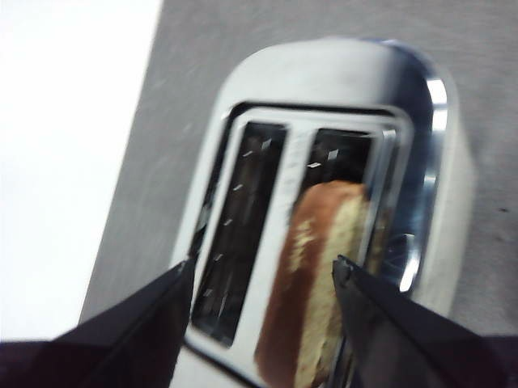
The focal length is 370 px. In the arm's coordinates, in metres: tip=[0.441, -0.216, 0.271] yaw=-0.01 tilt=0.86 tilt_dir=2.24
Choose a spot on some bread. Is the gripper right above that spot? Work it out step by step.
Bread: pixel (320, 276)
Where the gripper would land: (294, 271)
Error right in the picture ≈ 0.008 m
Error up in the picture ≈ -0.002 m
Picture right, in the arm's axes = (cos(yaw), sin(yaw)) = (cos(-0.01), sin(-0.01)) = (1.000, -0.010)
Picture up, in the arm's axes = (-sin(yaw), cos(yaw)) = (0.010, 1.000)
Move = error right × picture right + error up × picture up = 0.008 × (1.000, -0.010) + (-0.002) × (0.010, 1.000) = (0.008, -0.002) m
New position = tip + move = (0.441, -0.216) + (0.008, -0.002) = (0.449, -0.218) m
Length of the move = √(0.008² + (-0.002)²) = 0.008 m
Lined up (within 0.02 m)? 0.008 < 0.02, so yes
